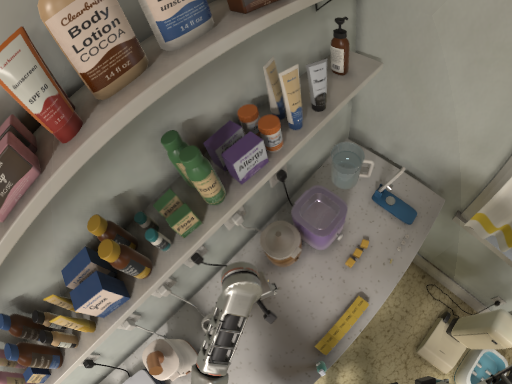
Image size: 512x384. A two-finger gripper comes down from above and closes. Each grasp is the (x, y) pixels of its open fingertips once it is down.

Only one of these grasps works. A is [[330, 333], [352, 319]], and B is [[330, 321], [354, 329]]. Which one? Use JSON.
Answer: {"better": "B", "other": "too_narrow"}

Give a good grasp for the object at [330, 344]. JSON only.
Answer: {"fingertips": [[334, 319], [350, 331]]}

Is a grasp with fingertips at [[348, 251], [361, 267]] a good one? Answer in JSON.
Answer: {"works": false, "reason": "slips"}

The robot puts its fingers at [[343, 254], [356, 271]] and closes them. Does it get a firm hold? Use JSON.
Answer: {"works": true}

